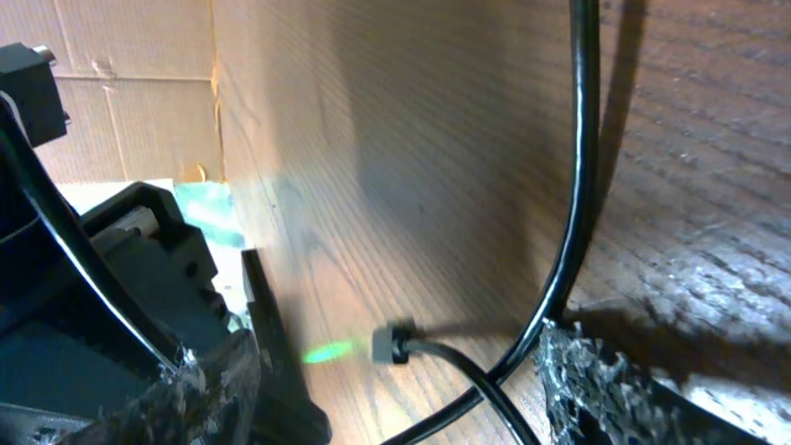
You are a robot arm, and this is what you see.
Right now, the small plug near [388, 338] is 7.6 cm from the gripper tips.
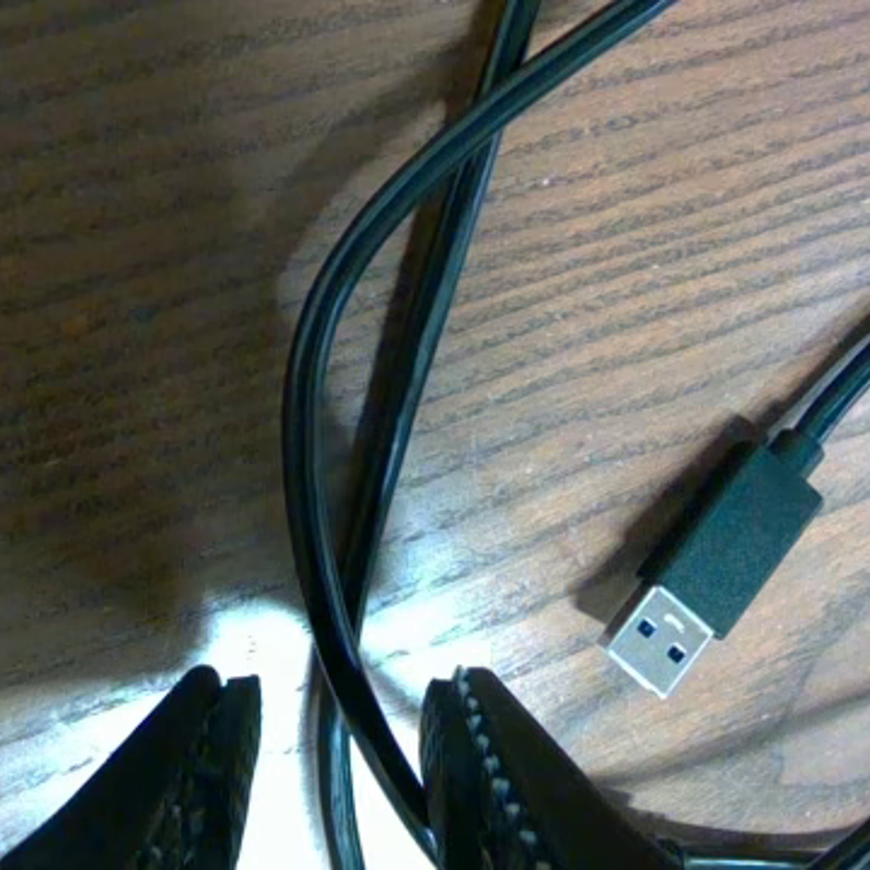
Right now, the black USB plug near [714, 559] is 6.6 cm from the gripper tips.
